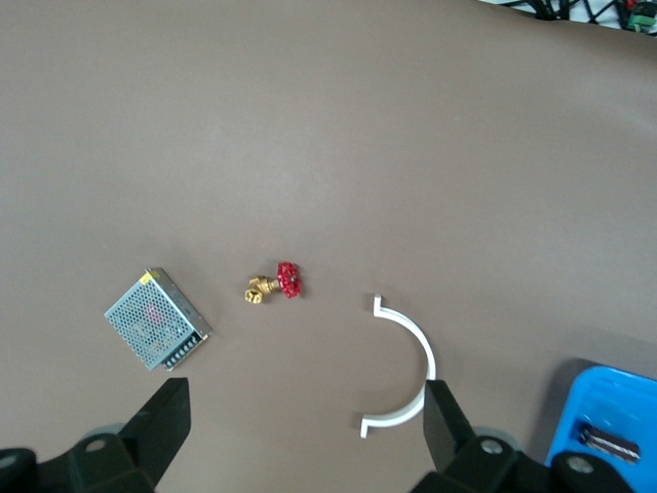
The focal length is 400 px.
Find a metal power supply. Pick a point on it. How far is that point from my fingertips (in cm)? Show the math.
Where the fingertips would meet: at (306, 401), depth: about 16.4 cm
Metal power supply: at (154, 317), depth: about 58.0 cm
Ahead = object depth - fingertip depth = 58.0 - 16.4 = 41.6 cm
Right of the fingertips: about -24.9 cm
Down from the fingertips: about 3.6 cm
Distance = sqrt(ahead^2 + right^2 + down^2) = sqrt(41.6^2 + (-24.9)^2 + 3.6^2) = 48.6 cm
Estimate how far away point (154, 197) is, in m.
0.605
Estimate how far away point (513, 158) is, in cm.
53.0
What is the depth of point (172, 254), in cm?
60.5
